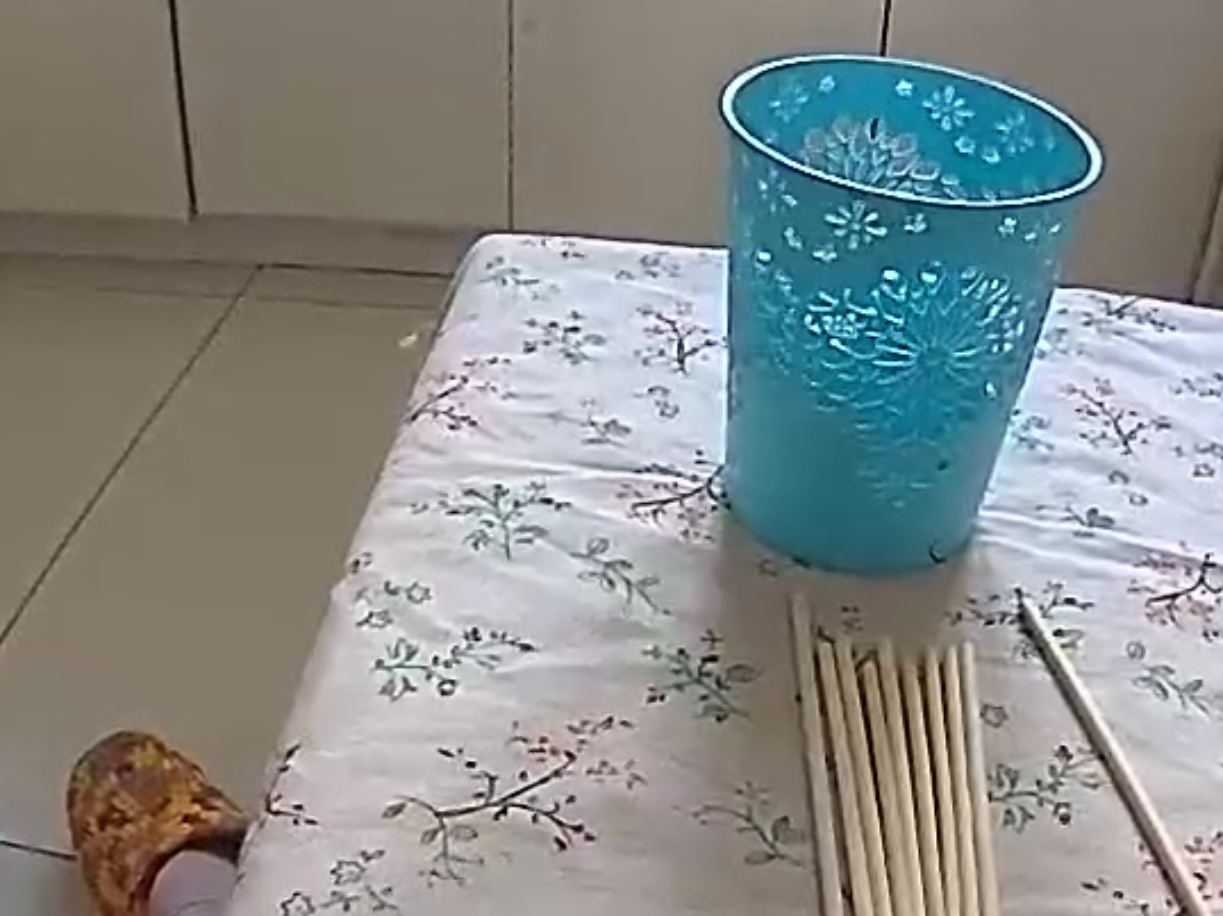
<question>With the least rotation, the arm should get the turquoise basket near column 924, row 269 off the edge of the image. Should the camera yaw right or left?</question>
<answer>Left.</answer>
<question>Swinging the camera right or left would put the turquoise basket near column 924, row 269 farther from the centre of view. Which is it?</question>
<answer>Left.</answer>
